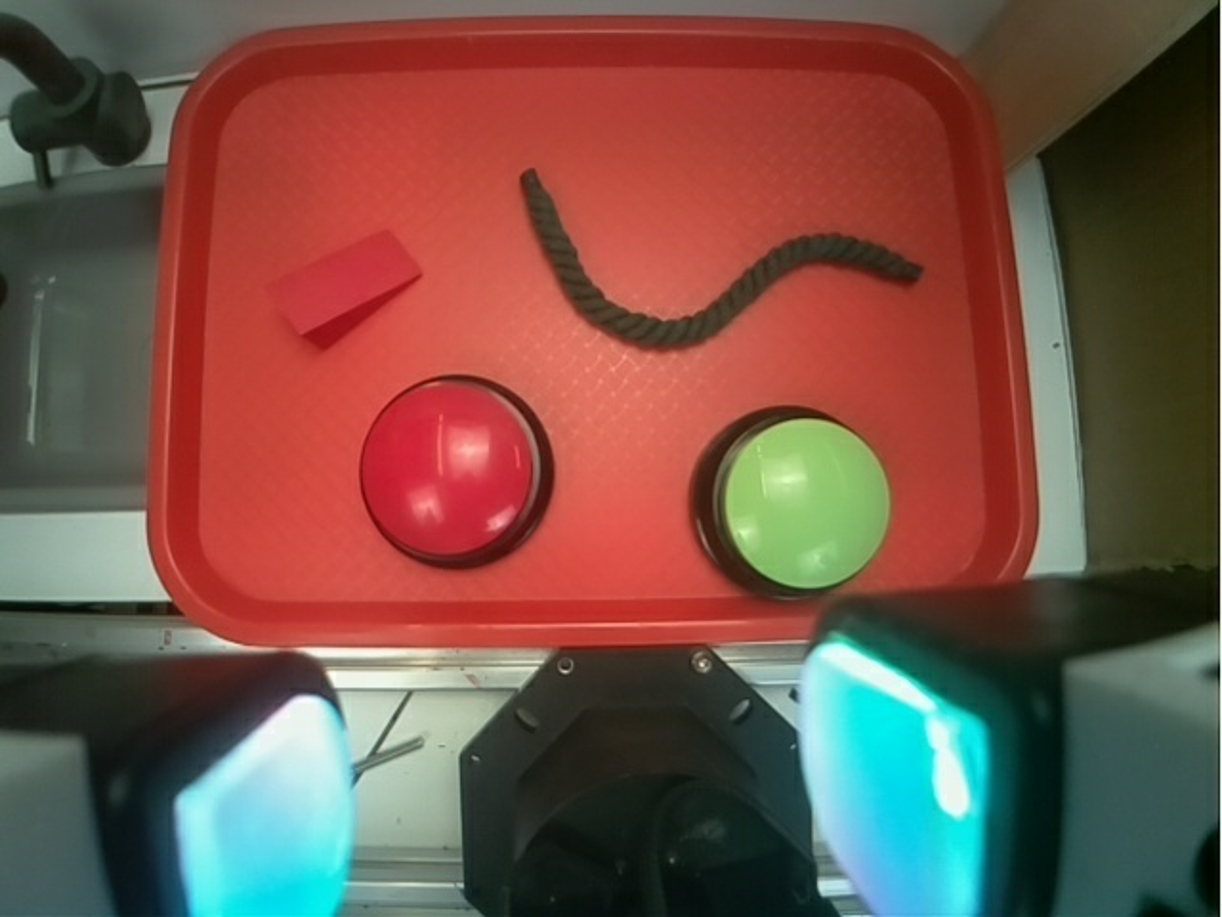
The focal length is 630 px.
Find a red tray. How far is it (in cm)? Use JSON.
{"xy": [575, 115], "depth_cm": 31.1}
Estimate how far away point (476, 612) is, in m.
0.285
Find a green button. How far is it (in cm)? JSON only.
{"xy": [802, 501], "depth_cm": 26.5}
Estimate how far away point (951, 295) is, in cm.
30.6
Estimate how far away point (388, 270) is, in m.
0.297
